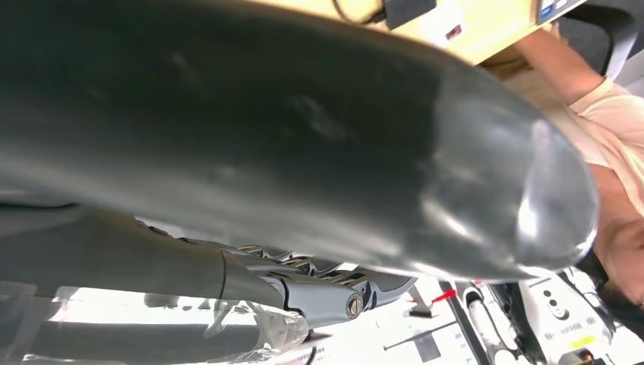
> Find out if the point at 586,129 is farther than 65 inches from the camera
No.
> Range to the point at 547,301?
1.569 meters.
